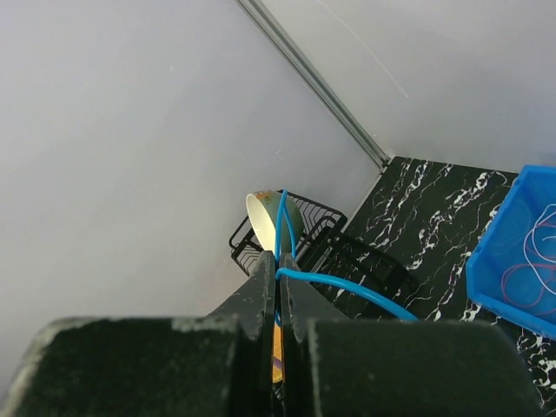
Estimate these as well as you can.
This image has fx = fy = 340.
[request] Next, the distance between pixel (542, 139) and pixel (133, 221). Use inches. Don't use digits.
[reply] Thirty-one inches
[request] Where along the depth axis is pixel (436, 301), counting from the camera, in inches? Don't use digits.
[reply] Twenty-six inches
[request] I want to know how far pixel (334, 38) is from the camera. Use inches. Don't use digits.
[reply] Twenty-six inches
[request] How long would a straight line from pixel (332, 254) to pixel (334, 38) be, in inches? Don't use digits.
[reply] Twenty-one inches
